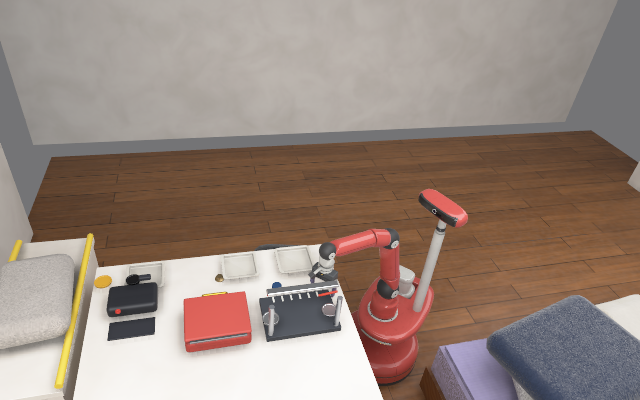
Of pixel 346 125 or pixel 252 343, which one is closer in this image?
pixel 252 343

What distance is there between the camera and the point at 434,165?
15.502ft

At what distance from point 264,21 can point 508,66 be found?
2.766 meters

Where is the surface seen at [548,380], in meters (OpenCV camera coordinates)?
(0.986, 0.779, 2.010)

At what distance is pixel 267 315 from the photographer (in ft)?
6.496

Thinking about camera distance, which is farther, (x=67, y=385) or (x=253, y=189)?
(x=253, y=189)

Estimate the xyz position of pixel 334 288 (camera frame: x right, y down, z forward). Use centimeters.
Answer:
(6.4, 39.3, 206.9)

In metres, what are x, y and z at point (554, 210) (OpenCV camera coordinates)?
(2.142, 0.096, 4.255)

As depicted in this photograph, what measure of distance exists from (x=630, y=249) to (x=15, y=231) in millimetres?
4692

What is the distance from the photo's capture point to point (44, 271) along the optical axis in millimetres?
2004

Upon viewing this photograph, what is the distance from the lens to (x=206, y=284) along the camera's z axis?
2.142 meters

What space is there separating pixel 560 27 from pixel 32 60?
5.212 metres

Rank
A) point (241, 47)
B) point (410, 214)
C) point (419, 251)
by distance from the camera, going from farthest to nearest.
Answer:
1. point (241, 47)
2. point (410, 214)
3. point (419, 251)

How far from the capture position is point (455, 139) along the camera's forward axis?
205.82 inches

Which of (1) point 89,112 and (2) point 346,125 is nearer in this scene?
(1) point 89,112

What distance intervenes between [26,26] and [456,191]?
12.984 feet

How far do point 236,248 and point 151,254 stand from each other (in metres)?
0.605

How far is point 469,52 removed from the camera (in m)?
4.954

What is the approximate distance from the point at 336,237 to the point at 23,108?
3049 millimetres

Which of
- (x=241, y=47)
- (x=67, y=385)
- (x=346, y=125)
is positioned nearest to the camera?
(x=67, y=385)

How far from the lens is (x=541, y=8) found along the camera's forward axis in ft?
15.927

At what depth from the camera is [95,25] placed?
3.929 m

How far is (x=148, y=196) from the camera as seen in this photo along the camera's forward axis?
3.911m
